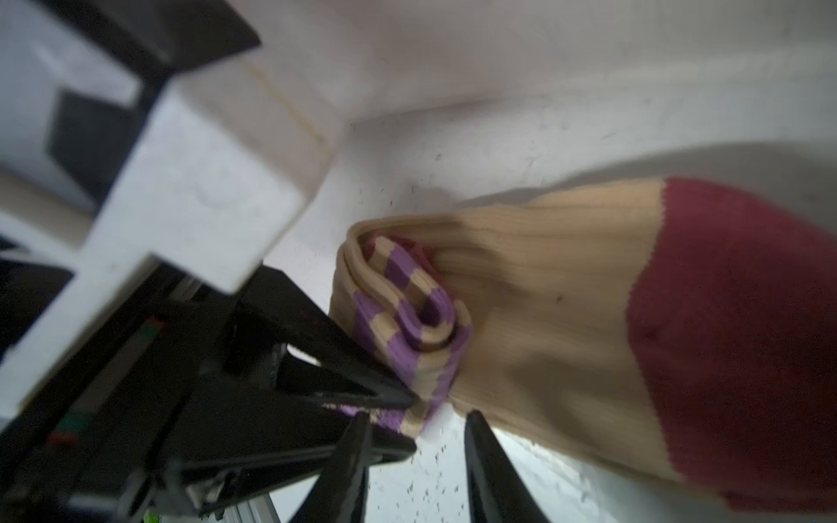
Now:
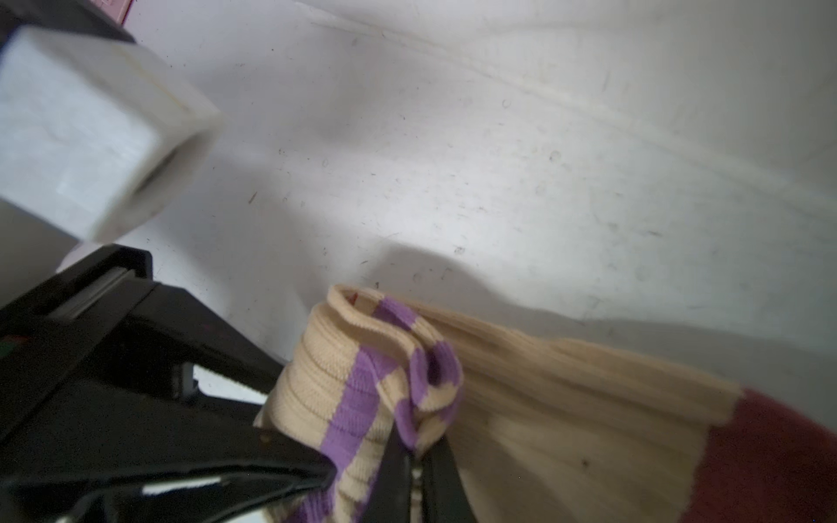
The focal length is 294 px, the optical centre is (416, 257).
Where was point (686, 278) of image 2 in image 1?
[598, 113]
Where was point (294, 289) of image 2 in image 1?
[346, 224]
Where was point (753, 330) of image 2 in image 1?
[655, 137]
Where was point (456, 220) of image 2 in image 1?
[433, 134]
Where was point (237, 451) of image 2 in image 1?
moved
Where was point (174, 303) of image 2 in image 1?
moved
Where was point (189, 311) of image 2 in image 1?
moved
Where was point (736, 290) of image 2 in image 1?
[639, 107]
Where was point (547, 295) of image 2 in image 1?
[497, 168]
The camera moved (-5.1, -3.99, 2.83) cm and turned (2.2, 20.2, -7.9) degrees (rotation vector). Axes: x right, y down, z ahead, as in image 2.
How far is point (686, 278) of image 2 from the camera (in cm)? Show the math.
Same point in image 1: (598, 113)
Lens distortion: small, but non-square pixels can throw off triangulation
Depth by eye ≈ 8.5 cm
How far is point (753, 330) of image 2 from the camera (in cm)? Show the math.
Same point in image 1: (655, 137)
Lens distortion: small
Corrected for the turn = (655, 137) rotated by (-2.2, -20.2, 7.9) degrees = (525, 192)
Parallax in x = 525 - 753 = -228 px
Pixels from centre = 525 - 416 = 109 px
Depth = (focal length × move right - pixels from centre × move ahead) / parallax = (294 × (-5.1) - 109 × 2.83) / (-228) = (-1499.4 - 308.47) / (-228) = -1807.87 / (-228) = 7.9 cm
